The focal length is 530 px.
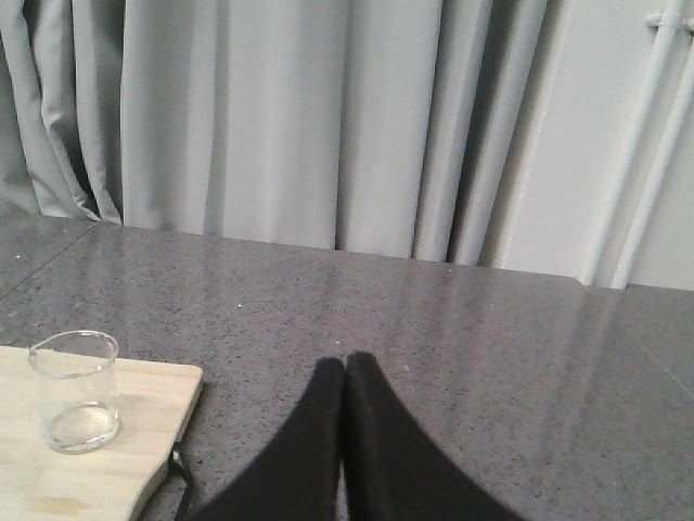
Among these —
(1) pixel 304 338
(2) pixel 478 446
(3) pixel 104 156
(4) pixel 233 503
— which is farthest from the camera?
(3) pixel 104 156

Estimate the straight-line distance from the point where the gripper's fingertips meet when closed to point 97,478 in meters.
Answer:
0.266

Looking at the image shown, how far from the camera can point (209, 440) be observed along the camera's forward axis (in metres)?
0.377

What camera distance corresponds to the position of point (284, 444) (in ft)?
0.258

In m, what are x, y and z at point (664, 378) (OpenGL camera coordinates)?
(0.311, -0.128, -0.533)

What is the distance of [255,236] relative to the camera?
749 mm

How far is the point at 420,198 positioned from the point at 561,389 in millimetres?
323

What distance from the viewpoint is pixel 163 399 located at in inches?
15.06

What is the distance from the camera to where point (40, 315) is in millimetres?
497

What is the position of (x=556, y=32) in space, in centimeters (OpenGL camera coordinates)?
(24.9, 26.3, -64.9)

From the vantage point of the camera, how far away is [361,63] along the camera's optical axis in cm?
67.4

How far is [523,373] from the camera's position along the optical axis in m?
0.508

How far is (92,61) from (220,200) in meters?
0.226

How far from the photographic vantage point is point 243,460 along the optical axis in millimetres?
362

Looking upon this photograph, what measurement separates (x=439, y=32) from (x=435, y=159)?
15.4 cm

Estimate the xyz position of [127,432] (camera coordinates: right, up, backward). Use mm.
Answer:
(-146, -120, -349)

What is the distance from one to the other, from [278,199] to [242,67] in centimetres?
17.3

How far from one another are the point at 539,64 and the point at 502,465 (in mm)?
499

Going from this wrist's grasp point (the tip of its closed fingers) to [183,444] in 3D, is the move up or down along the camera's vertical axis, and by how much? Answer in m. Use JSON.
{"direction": "down", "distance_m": 0.103}

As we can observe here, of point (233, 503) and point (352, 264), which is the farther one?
point (352, 264)

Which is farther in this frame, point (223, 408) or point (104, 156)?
point (104, 156)

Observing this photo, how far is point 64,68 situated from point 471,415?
59.7 centimetres

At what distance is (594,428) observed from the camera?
1.460ft

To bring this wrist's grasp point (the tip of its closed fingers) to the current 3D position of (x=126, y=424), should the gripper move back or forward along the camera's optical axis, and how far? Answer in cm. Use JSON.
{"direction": "forward", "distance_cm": 23.8}

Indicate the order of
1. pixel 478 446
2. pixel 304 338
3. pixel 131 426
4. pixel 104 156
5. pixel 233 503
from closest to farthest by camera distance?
pixel 233 503 < pixel 131 426 < pixel 478 446 < pixel 304 338 < pixel 104 156

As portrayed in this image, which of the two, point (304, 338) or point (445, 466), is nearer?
point (445, 466)

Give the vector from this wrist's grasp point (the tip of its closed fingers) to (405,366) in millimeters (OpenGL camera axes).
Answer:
(49, -77, -376)
